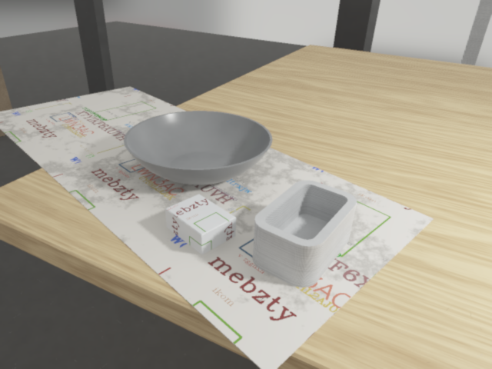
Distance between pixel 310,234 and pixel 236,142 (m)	0.202 m
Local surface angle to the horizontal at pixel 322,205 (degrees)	90°
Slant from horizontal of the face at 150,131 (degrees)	55°
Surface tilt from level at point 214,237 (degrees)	90°
